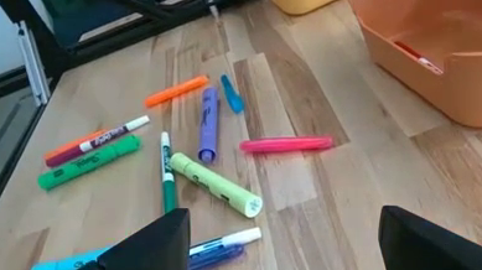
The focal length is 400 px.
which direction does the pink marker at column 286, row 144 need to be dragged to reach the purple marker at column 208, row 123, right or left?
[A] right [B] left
[B] left
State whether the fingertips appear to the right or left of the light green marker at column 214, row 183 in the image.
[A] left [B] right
[B] right
